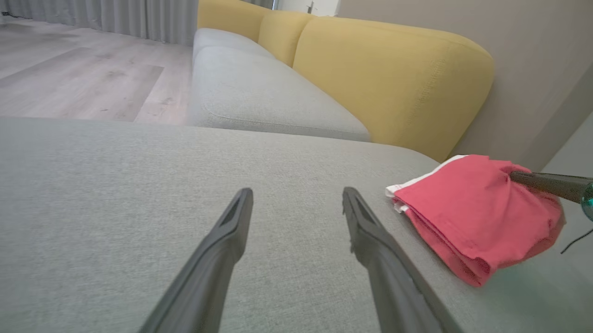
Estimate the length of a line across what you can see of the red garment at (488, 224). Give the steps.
Actual span ≈ 14.5 cm
Opposite edges: (452, 158), (511, 264)
Span in pixels = √((511 - 452)² + (264 - 158)²) = 121 px
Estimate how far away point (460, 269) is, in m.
0.246
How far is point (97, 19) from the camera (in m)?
2.549
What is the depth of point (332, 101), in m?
0.901
